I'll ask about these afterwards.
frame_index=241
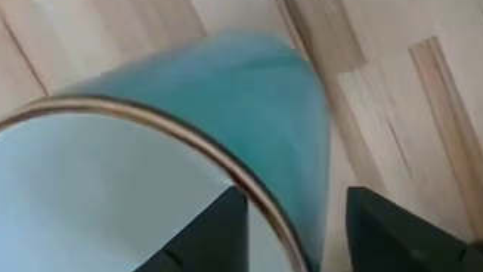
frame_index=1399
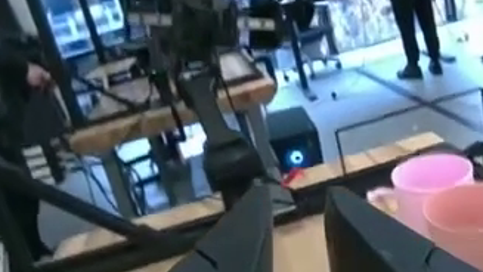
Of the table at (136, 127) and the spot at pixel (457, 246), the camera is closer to the spot at pixel (457, 246).
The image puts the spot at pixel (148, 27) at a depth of 54 cm.
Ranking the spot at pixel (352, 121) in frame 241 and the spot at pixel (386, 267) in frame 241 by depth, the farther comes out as the spot at pixel (352, 121) in frame 241.
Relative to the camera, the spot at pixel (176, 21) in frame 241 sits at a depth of 21 cm.
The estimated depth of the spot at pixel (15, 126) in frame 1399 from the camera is 192 cm.
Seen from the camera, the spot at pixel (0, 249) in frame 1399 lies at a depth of 74 cm.
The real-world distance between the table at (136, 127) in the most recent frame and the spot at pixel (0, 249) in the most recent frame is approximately 103 cm.
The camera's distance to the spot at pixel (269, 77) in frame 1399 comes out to 181 cm.
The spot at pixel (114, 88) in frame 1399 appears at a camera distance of 210 cm.
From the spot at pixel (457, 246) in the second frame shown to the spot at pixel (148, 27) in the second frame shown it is 38 cm.
